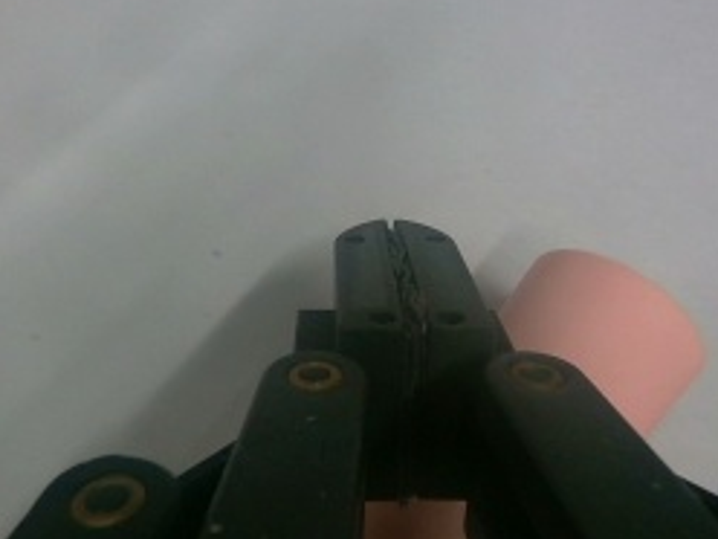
What's the camera depth reading for the handle @ (x=606, y=328)? No need to be exact. -> Roughly 3 in
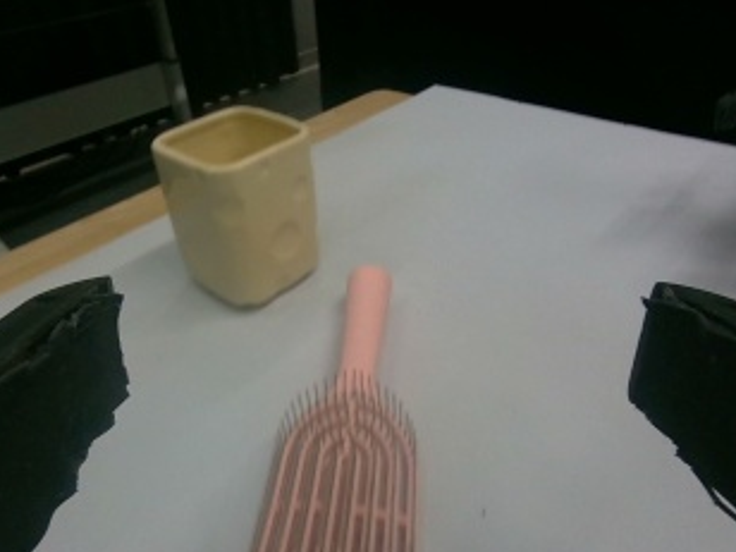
What's the camera depth reading for the spot at (x=194, y=280)? No need to be exact. -> Roughly 15 in
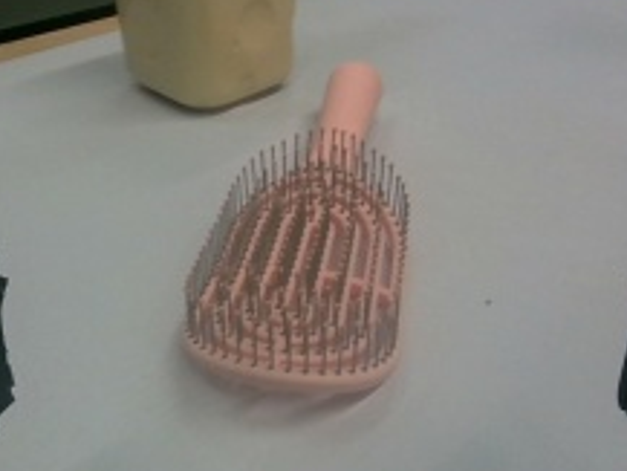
What's the camera depth reading for the brush @ (x=299, y=270)? No need to be exact. -> Roughly 9 in
